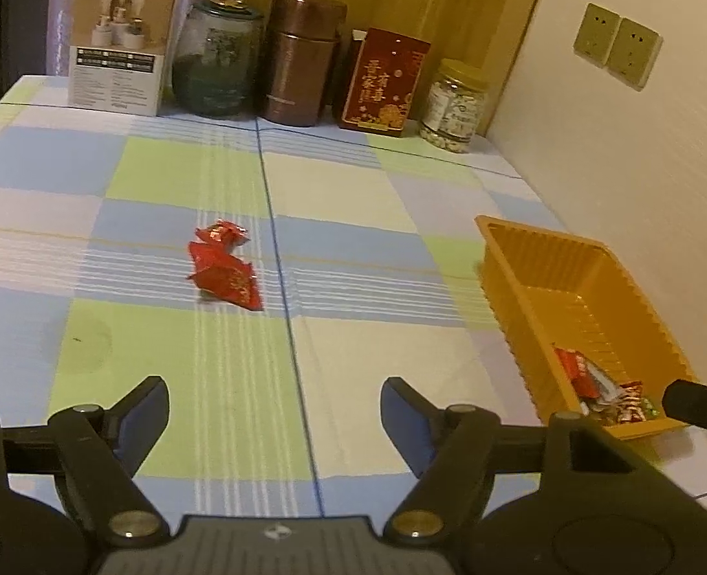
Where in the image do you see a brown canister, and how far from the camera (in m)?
(303, 59), 0.634 m

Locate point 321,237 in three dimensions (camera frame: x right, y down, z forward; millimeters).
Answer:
(-33, -51, 500)

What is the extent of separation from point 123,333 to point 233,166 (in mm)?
295

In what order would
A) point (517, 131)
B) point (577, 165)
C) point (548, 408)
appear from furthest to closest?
point (517, 131) > point (577, 165) > point (548, 408)

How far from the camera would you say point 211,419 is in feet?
1.01

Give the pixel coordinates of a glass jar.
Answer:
(218, 56)

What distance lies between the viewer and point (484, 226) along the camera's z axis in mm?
480

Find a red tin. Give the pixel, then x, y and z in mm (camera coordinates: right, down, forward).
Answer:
[383,82], at (54, -308, 690)

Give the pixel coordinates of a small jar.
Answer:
(455, 105)

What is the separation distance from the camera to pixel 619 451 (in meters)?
0.08

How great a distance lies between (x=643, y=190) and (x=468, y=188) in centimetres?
26.5

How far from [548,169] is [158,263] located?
635 mm

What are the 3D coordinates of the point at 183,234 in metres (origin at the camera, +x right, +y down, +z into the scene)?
(-0.160, -0.051, 0.437)

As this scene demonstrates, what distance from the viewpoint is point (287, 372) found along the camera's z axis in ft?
1.17

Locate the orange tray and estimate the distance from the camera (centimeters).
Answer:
(574,305), 54.6 centimeters

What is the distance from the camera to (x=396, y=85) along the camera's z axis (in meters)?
0.70

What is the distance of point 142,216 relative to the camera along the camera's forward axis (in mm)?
436

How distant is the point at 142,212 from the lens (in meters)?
0.44

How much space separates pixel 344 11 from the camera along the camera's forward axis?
618mm

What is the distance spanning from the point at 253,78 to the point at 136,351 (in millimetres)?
483

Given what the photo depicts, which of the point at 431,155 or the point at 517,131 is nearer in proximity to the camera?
the point at 431,155

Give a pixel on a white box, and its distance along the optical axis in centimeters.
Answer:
(125, 46), 52.0 centimeters

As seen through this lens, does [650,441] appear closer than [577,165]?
Yes
